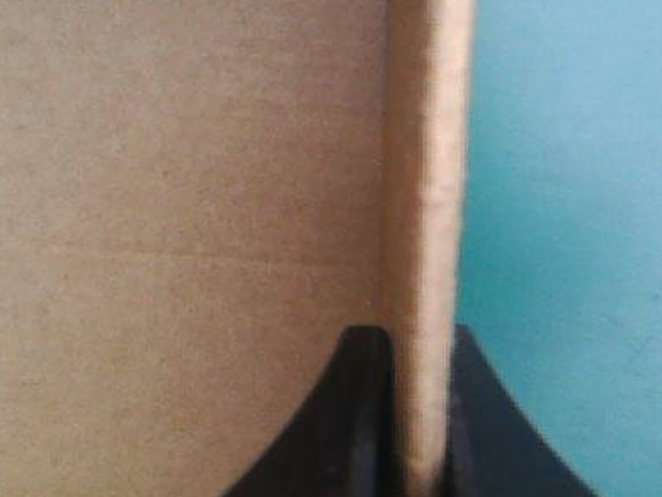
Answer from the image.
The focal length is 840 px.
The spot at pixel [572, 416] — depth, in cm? 19.4 centimetres
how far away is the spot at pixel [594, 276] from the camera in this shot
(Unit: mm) 187 millimetres
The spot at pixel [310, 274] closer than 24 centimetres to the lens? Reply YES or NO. YES
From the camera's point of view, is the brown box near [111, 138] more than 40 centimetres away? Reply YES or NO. NO
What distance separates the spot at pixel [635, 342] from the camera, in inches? 7.4 inches
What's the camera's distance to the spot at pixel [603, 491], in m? 0.196 metres
